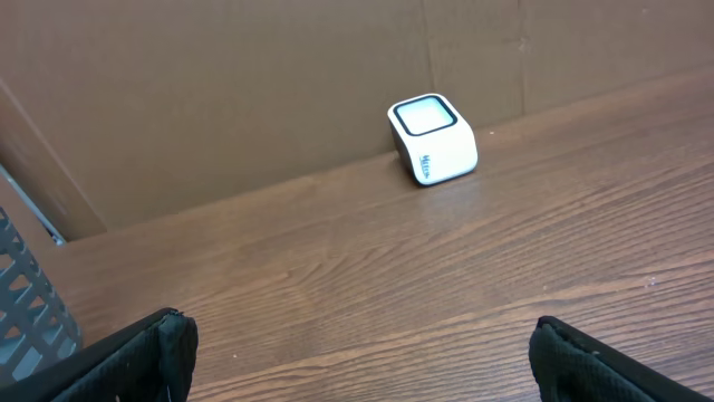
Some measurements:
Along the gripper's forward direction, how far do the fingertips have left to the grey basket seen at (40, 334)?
0.14 m
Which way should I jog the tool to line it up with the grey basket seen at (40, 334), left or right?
left
